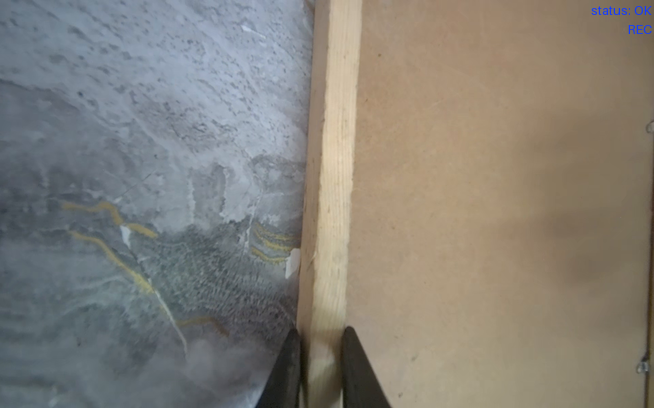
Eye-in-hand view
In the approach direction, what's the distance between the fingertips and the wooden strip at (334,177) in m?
0.022 m.
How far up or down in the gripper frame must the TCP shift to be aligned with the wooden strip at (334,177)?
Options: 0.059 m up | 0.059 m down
0.059 m up
